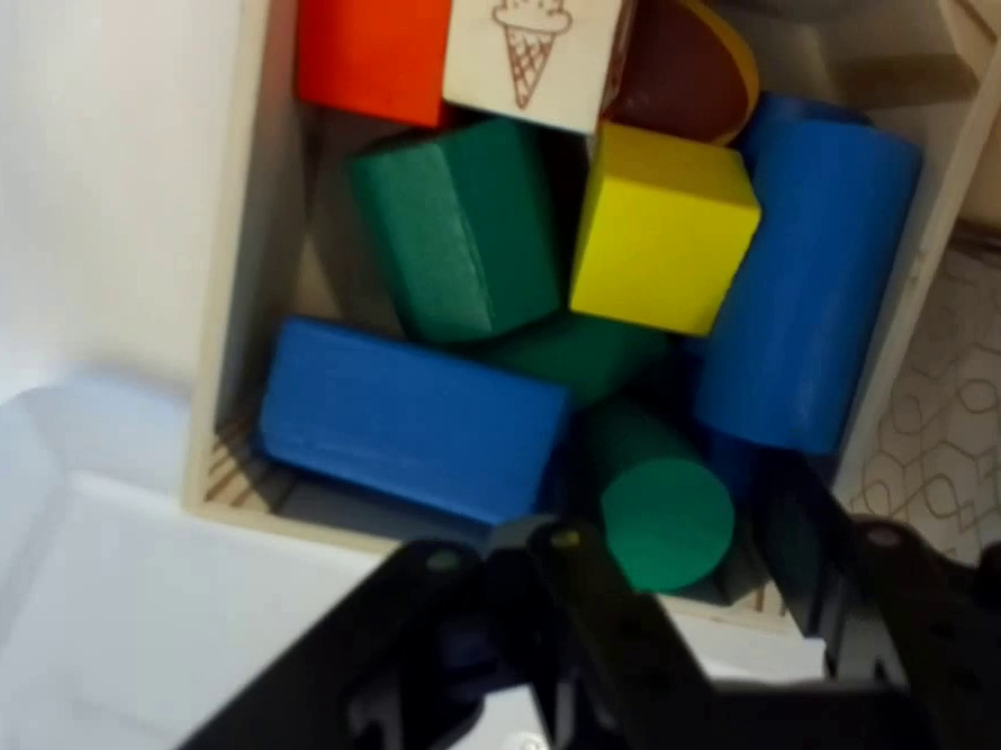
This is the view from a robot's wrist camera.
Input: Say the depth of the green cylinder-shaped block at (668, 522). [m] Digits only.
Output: 0.162
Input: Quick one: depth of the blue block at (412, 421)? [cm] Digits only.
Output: 15.9
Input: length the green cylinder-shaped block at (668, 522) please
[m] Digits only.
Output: 0.040
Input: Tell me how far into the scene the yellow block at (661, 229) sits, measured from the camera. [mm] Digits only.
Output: 151
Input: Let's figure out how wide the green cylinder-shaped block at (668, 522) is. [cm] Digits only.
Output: 2.3
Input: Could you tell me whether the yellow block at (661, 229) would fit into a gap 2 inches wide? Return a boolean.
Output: True
